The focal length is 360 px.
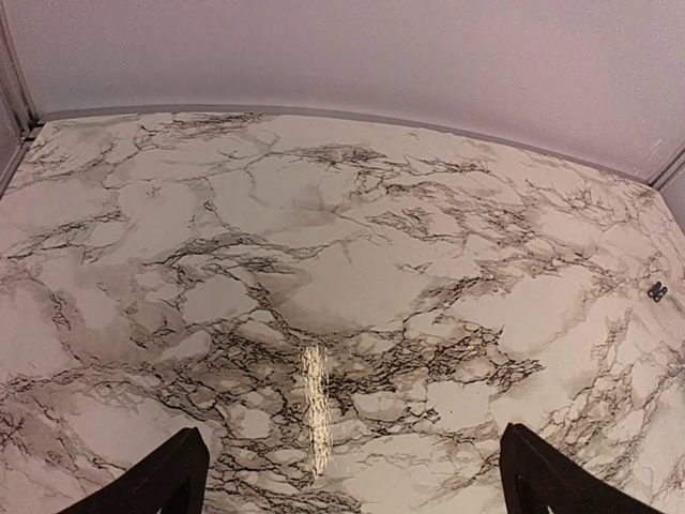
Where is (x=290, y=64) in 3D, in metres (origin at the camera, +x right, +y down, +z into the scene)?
(-0.071, -0.242, 0.390)

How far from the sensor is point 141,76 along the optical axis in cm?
36.1

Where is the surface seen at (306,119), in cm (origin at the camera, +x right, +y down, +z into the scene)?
(-5.0, -17.3, 40.6)

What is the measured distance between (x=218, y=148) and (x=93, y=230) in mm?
155

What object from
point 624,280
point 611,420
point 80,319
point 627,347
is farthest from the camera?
point 624,280

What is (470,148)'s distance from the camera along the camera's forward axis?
1.473 ft

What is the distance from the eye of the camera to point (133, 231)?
11.00 inches

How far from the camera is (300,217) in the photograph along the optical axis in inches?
12.78

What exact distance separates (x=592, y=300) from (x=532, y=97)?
307 mm

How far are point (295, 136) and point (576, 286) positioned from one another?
363 millimetres

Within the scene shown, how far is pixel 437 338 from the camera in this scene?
0.289 m

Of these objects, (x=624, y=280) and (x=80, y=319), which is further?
(x=624, y=280)

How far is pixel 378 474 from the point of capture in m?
0.222

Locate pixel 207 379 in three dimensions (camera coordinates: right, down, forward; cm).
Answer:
(-10.0, 8.1, 23.3)

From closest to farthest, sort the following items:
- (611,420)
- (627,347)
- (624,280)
(611,420) < (627,347) < (624,280)

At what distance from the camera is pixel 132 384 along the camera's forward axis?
21.6cm

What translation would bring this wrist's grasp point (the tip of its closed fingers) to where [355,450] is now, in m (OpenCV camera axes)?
(0.004, 0.076, 0.136)

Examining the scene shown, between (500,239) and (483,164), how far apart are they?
0.124 meters

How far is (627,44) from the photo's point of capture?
0.358 metres

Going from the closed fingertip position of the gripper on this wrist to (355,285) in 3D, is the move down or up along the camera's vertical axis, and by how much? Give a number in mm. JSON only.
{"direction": "up", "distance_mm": 36}

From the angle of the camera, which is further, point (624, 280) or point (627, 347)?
point (624, 280)

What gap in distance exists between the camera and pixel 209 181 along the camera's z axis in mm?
325

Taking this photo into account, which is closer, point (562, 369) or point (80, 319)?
point (80, 319)

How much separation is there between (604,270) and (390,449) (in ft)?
1.185

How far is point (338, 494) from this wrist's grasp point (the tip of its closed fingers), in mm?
155

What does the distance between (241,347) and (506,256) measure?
276 mm

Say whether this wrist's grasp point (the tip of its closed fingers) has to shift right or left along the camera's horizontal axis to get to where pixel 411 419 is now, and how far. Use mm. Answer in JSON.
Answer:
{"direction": "right", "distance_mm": 45}
